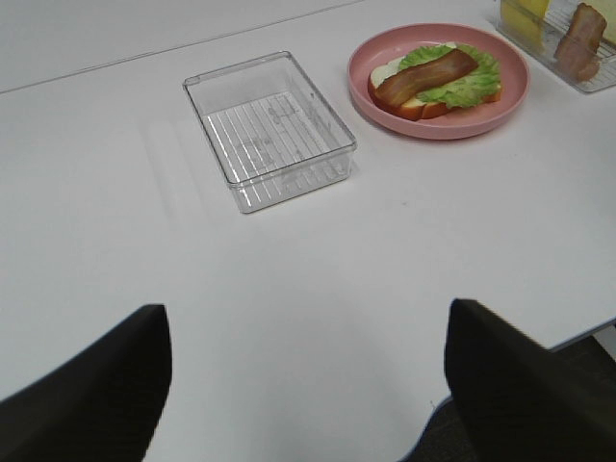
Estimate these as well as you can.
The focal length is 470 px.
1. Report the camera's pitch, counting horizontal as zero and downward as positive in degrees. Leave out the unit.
52
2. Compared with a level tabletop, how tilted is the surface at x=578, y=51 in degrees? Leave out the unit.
79
